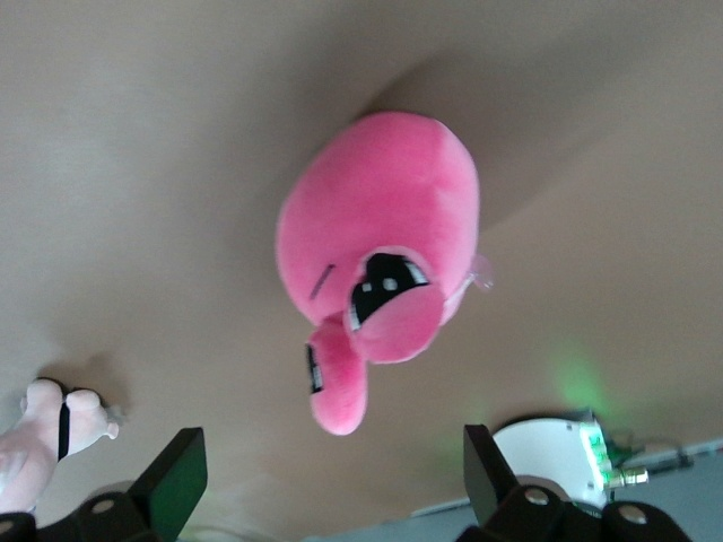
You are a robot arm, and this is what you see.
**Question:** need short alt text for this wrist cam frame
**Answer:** Pink plush toys on a pale surface, seen from a gripper camera

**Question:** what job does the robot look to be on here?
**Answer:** probably picking up soft toys

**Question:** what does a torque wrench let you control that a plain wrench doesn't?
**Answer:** how tightly the fastener is turned

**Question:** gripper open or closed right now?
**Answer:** It's open, with a wide gap between the two dark fingers.

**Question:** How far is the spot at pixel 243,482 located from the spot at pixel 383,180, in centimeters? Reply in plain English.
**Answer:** roughly 77.4 cm

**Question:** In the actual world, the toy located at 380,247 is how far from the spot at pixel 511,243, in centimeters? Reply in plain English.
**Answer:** It comes to 22.1 cm.

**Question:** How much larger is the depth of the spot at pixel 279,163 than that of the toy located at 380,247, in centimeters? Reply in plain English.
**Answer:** The spot at pixel 279,163 sits 12.9 cm further back.

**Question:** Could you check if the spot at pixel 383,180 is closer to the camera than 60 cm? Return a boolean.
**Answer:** true

